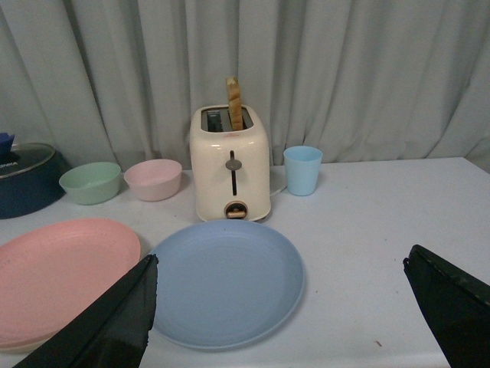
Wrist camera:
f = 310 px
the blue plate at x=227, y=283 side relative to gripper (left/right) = Left.
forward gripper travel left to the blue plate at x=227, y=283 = 0.229 m.
